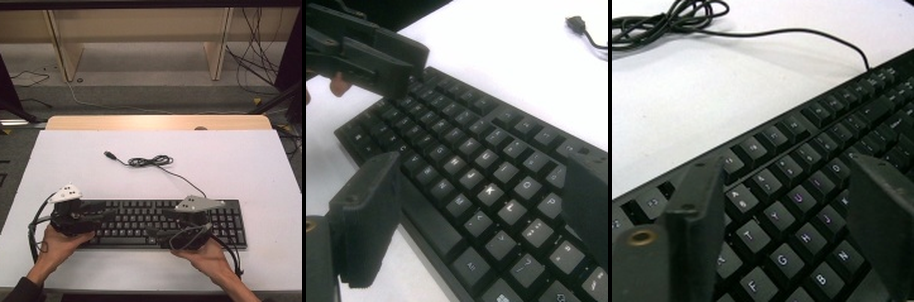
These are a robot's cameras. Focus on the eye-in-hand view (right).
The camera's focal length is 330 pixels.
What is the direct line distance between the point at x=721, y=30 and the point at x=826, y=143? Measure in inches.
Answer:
about 6.7 in
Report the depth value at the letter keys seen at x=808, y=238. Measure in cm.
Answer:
about 16.4 cm
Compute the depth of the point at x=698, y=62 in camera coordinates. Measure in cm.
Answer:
about 27.1 cm
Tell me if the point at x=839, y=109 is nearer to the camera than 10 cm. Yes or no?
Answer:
no
